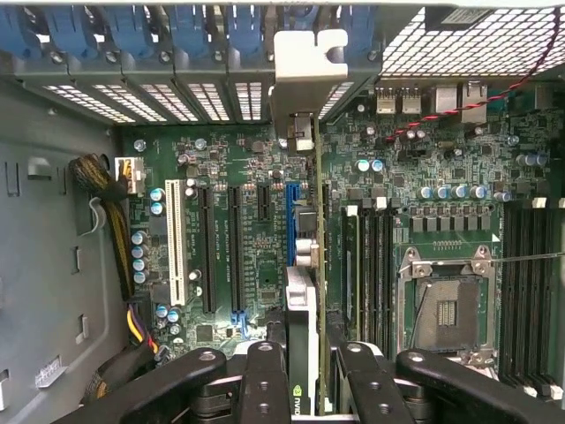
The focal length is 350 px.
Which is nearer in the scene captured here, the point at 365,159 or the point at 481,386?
the point at 481,386

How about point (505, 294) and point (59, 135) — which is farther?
point (505, 294)

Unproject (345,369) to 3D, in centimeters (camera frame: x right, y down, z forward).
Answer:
(1.7, 4.2, 9.4)

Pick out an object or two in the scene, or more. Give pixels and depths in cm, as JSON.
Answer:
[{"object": "empty CPU socket", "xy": [447, 308], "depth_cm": 26.2}, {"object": "motherboard", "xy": [229, 176], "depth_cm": 24.6}, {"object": "gpu", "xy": [302, 292], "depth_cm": 13.8}]

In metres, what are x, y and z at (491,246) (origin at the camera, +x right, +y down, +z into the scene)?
(0.159, 0.022, 0.261)

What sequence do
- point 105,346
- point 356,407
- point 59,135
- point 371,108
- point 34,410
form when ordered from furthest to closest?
point 371,108, point 105,346, point 59,135, point 34,410, point 356,407

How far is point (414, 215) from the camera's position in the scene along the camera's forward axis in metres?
0.26

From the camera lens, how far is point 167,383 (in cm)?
8.5

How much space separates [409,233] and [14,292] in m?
0.23

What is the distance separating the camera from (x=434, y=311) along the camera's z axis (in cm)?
26.1

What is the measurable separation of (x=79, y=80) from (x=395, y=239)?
0.708 ft

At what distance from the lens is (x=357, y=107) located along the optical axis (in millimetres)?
239

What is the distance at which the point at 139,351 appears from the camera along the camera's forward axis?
195 millimetres

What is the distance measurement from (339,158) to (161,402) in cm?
20.1

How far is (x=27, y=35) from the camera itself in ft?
0.40

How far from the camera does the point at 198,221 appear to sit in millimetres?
245

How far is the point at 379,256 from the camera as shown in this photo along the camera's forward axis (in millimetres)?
255

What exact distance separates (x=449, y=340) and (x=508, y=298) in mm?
55
